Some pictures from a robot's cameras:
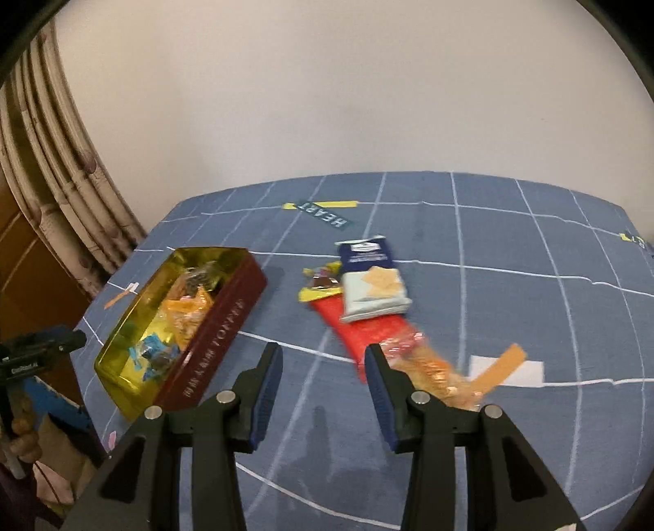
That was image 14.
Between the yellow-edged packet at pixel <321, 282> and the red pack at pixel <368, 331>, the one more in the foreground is the red pack.
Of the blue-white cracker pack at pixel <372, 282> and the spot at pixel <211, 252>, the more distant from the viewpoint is the spot at pixel <211, 252>.
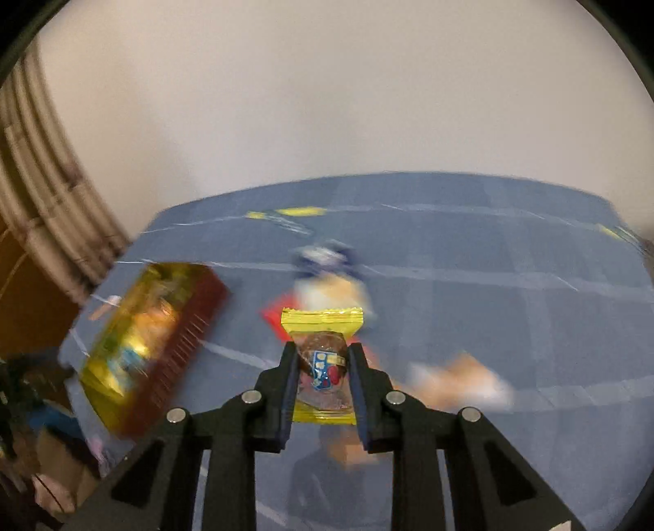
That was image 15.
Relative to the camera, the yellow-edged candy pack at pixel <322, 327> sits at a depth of 12 cm.
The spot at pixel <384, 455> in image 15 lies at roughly 15 cm from the camera.
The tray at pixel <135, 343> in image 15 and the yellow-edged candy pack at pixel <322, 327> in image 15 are 34 cm apart.
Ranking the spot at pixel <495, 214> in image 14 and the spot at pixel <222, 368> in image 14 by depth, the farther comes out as the spot at pixel <495, 214> in image 14.
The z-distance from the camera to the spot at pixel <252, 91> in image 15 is 35 cm.
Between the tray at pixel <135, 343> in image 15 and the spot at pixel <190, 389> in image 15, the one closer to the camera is the spot at pixel <190, 389> in image 15.
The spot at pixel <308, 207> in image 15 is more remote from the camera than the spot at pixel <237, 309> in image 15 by 11 cm.
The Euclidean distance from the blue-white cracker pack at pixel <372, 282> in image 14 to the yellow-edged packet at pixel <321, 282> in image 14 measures 5 cm.
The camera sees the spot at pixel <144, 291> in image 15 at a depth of 34 cm.
